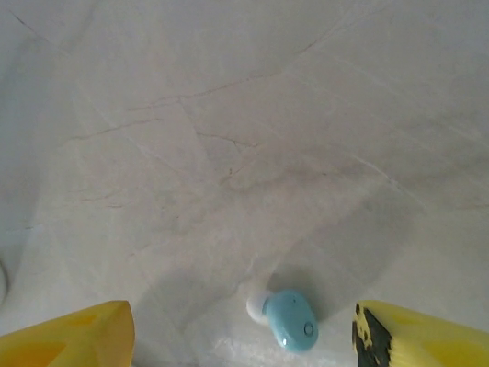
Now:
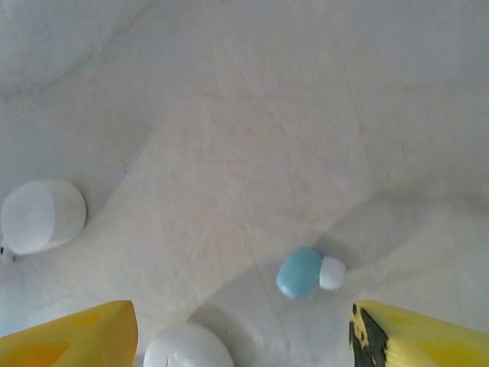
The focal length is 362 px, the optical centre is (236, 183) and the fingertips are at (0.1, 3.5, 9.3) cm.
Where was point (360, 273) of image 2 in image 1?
[233, 269]
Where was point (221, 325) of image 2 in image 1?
[139, 355]
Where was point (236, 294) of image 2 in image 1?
[144, 321]
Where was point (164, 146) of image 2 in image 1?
[54, 195]
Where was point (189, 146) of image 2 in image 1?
[73, 189]
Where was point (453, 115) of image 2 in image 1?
[264, 101]
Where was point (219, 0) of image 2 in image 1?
[64, 49]
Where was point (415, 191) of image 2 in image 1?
[255, 181]
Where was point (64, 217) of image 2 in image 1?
out of view
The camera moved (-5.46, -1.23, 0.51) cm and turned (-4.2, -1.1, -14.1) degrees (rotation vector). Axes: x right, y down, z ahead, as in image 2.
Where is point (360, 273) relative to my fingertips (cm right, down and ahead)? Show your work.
In image 1: (233, 269)
Lens distortion: small
Corrected for the turn = (233, 269) rotated by (4.2, 1.1, 14.1) degrees = (223, 239)
Disparity in x = 223 - 360 = -137 px
Pixels from centre = 223 - 236 = -13 px
Depth = (focal length · move right - pixels from centre · move ahead) / disparity = (362 · (-5.46) - (-13) · 0.51) / (-137) = (-1976.52 - (-6.63)) / (-137) = -1969.89 / (-137) = 14.4 cm
Right of the camera = (x - centre x) · depth / focal length = (360 - 236) · 14.4 / 362 = 4.9 cm
Down from the camera = (y - centre y) · depth / focal length = (273 - 183) · 14.4 / 362 = 3.6 cm
From the fingertips = (right, down, depth) - fingertips = (4.9, 3.6, 14.4) - (0.1, 3.5, 9.3) = (4.8, 0.1, 5.1) cm
Is that point where the fingertips would close? no
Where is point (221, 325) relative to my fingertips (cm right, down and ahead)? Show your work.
In image 1: (139, 355)
Lens distortion: small
Corrected for the turn = (139, 355) rotated by (4.2, 1.1, 14.1) degrees = (115, 296)
Disparity in x = 115 - 221 = -106 px
Pixels from centre = 115 - 236 = -121 px
Depth = (focal length · move right - pixels from centre · move ahead) / disparity = (362 · (-5.46) - (-121) · 0.51) / (-106) = (-1976.52 - (-61.71)) / (-106) = -1914.81 / (-106) = 18.1 cm
Right of the camera = (x - centre x) · depth / focal length = (221 - 236) · 18.1 / 362 = -0.8 cm
Down from the camera = (y - centre y) · depth / focal length = (325 - 183) · 18.1 / 362 = 7.1 cm
From the fingertips = (right, down, depth) - fingertips = (-0.8, 7.1, 18.1) - (0.1, 3.5, 9.3) = (-0.9, 3.6, 8.8) cm
Is that point where the fingertips would close? no
